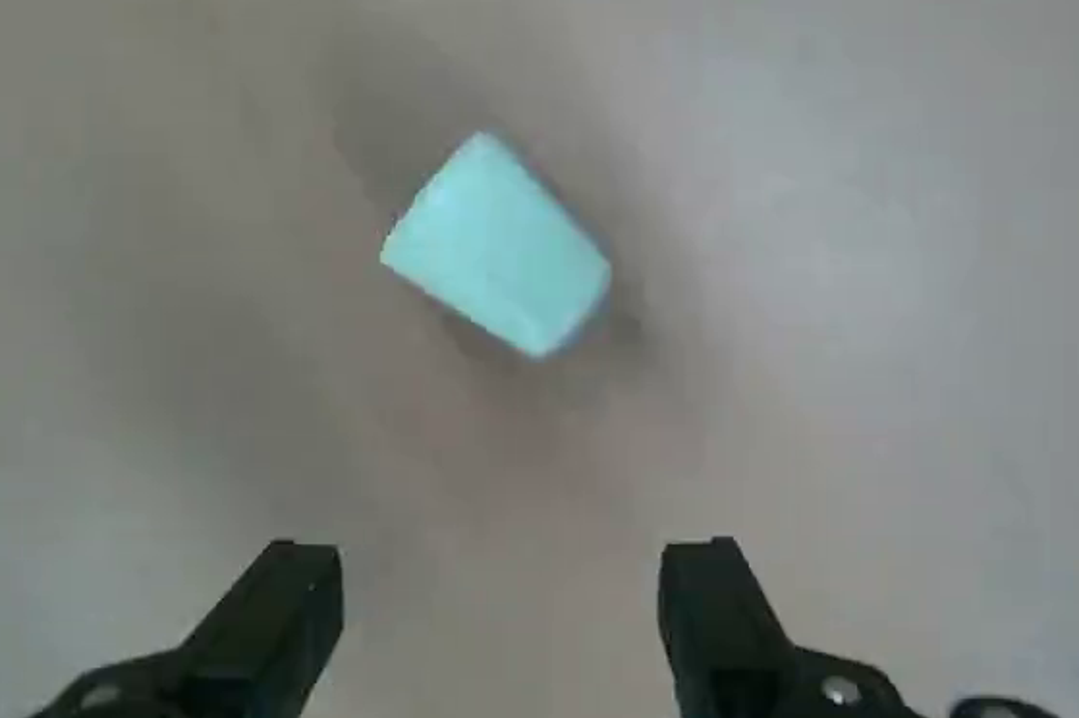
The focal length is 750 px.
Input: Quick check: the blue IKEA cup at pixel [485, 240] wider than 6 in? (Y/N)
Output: N.
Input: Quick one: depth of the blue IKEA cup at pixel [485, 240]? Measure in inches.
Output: 12.2 in.
